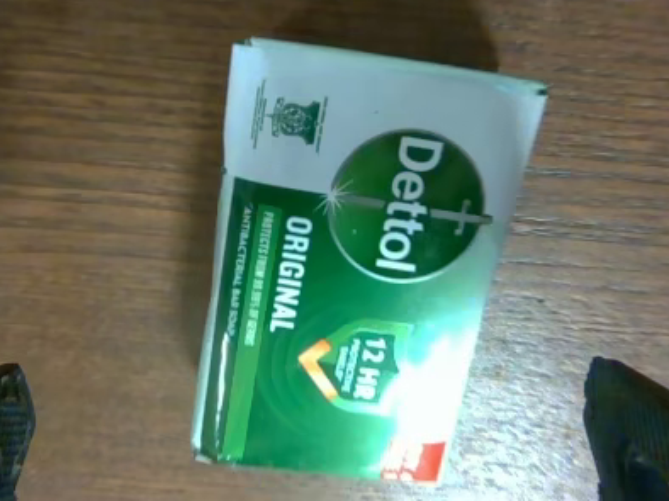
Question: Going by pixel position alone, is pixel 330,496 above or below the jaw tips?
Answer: below

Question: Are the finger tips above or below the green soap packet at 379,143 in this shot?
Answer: below

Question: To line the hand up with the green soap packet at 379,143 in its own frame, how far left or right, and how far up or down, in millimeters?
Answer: right 15; up 39

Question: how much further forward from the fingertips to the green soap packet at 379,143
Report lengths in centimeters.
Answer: 2.0

